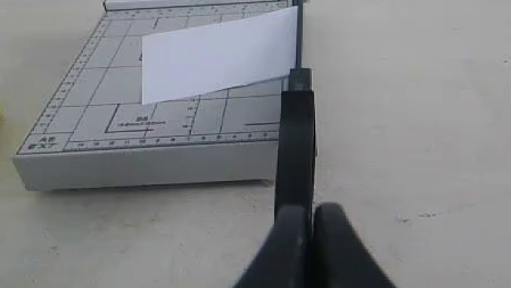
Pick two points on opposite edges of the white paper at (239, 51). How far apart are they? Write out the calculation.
Physical size ≈ 12.2 cm
Edge pixels: (142, 71), (295, 41)
Size in pixels = √((295 − 142)² + (71 − 41)²) = 156 px
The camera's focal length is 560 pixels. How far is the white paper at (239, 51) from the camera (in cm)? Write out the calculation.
Depth = focal length × physical size ÷ size in pixels = 560 × 12.2 ÷ 156 = 43.8 cm
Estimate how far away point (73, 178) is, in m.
0.37
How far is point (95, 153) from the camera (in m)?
0.36
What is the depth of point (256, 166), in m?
0.37
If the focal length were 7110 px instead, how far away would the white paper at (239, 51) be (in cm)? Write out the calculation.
Depth = focal length × physical size ÷ size in pixels = 7110 × 12.2 ÷ 156 = 556.0 cm
